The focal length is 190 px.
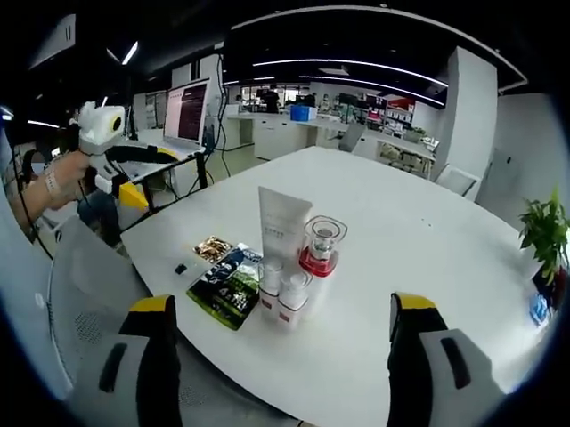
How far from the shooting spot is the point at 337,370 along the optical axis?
0.573 ft

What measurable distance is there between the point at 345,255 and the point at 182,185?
2.114 meters

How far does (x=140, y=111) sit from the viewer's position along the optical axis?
3403mm

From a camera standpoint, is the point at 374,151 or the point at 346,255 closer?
the point at 346,255

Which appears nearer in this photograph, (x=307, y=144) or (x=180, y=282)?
(x=180, y=282)

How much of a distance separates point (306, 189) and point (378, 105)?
4.712 m

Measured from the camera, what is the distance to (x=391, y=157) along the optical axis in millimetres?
3634

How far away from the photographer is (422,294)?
0.869ft

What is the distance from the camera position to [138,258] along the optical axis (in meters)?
0.314

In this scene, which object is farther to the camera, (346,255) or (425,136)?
(425,136)

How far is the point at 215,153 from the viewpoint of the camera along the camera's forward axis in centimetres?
351.6

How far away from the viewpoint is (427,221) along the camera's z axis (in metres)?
0.486

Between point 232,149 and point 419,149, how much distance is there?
3476mm

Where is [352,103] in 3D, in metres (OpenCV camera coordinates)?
(1.861, -2.946, 4.173)

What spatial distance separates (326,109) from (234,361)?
583.8cm

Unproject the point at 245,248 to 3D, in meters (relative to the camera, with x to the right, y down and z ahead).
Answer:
(-0.076, 0.072, 0.373)

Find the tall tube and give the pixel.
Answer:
[283,227]

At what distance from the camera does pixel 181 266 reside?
0.315 meters
